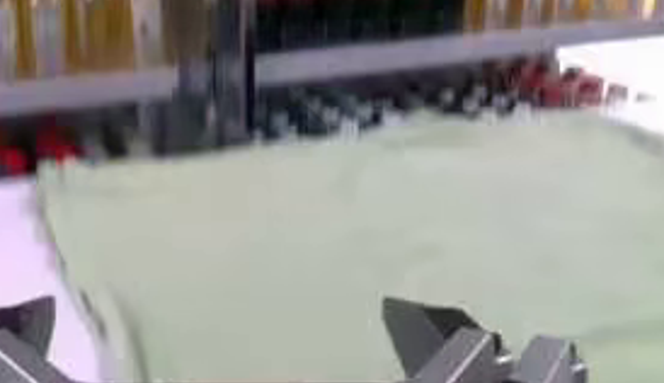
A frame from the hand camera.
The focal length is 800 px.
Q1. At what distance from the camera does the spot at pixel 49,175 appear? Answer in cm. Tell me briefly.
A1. Relative to the camera, the spot at pixel 49,175 sits at a depth of 52 centimeters.

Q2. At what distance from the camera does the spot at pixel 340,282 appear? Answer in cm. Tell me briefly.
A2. Relative to the camera, the spot at pixel 340,282 sits at a depth of 46 centimeters.

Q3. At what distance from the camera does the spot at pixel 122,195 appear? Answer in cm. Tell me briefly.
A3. Relative to the camera, the spot at pixel 122,195 sits at a depth of 51 centimeters.

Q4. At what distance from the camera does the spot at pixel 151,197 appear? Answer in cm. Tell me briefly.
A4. Relative to the camera, the spot at pixel 151,197 sits at a depth of 51 centimeters.

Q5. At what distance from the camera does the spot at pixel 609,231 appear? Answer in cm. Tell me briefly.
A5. Relative to the camera, the spot at pixel 609,231 sits at a depth of 54 centimeters.

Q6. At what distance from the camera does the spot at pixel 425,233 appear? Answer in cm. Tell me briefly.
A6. Relative to the camera, the spot at pixel 425,233 sits at a depth of 51 centimeters.

